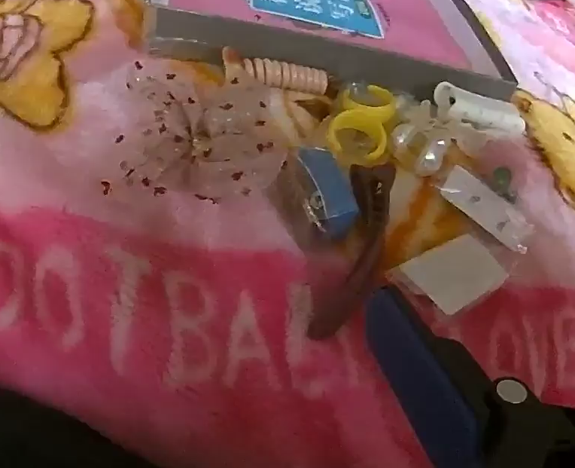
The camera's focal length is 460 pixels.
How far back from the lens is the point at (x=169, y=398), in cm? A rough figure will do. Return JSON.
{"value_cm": 18}
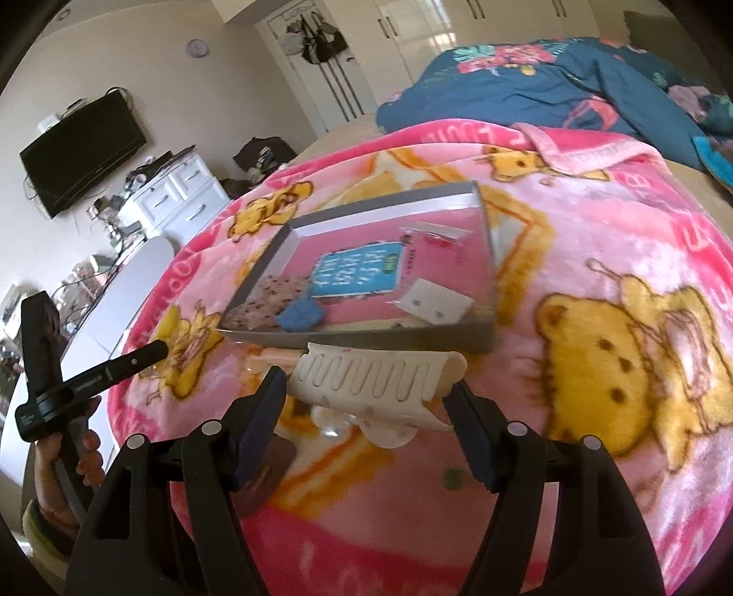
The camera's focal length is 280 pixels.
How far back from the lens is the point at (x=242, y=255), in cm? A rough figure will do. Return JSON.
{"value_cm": 51}
